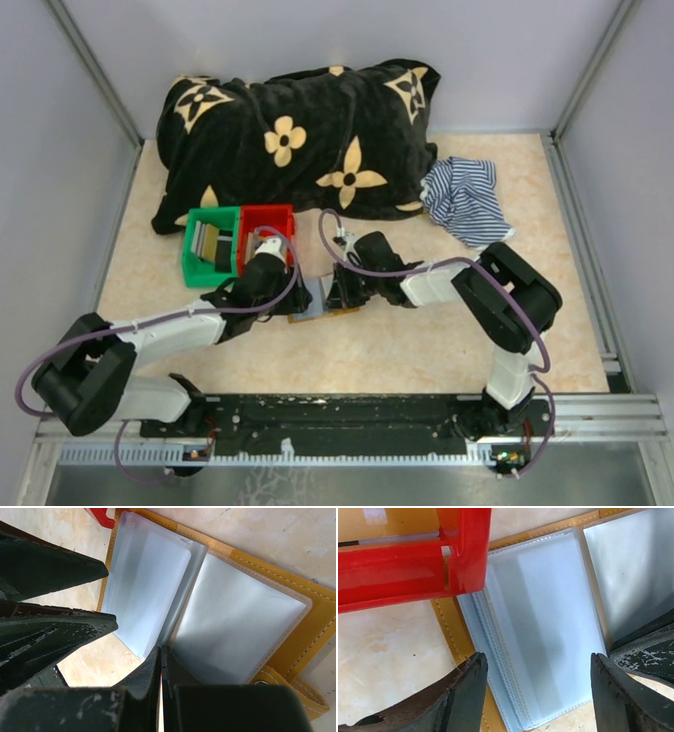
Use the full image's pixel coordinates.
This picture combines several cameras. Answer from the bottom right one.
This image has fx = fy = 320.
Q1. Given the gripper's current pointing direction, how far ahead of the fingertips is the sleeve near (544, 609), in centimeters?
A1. 3.0

